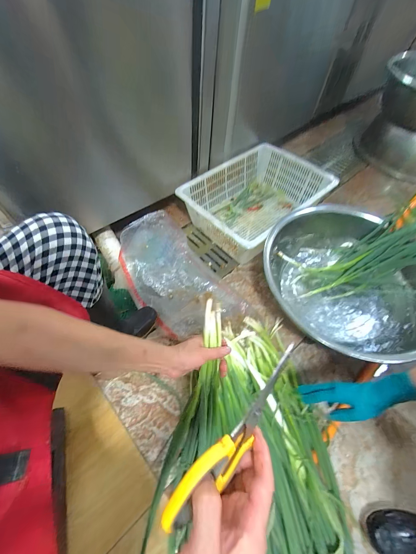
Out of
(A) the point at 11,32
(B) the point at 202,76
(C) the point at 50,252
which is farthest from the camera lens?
(B) the point at 202,76

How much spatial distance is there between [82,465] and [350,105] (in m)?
2.343

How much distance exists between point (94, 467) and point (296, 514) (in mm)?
503

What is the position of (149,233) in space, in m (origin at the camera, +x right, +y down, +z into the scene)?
(-0.247, -0.184, 1.037)

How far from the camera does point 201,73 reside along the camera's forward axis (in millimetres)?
1025

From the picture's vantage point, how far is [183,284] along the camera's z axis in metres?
0.941

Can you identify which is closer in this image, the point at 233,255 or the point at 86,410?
the point at 86,410

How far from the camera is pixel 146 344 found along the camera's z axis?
1.277 ft

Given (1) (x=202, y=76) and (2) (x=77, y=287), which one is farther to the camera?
(1) (x=202, y=76)

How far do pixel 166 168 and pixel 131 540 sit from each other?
137.4 centimetres

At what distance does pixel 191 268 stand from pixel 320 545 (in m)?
0.813

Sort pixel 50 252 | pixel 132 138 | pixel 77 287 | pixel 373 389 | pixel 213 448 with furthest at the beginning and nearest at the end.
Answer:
pixel 132 138, pixel 373 389, pixel 77 287, pixel 50 252, pixel 213 448

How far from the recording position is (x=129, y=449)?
2.159 ft

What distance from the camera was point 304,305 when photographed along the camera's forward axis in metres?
0.872

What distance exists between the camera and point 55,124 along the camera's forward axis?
1.047 metres

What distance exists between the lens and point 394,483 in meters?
0.635

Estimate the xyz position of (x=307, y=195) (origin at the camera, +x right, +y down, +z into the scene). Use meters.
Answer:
(0.467, -0.383, 1.143)

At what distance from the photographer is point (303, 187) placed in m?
1.154

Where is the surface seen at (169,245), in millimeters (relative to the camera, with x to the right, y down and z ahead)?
(-160, -130, 1019)

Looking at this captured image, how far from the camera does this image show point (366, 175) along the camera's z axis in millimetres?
1475

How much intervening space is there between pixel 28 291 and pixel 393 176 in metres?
1.794

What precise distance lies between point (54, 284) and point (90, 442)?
515 millimetres

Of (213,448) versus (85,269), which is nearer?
(213,448)
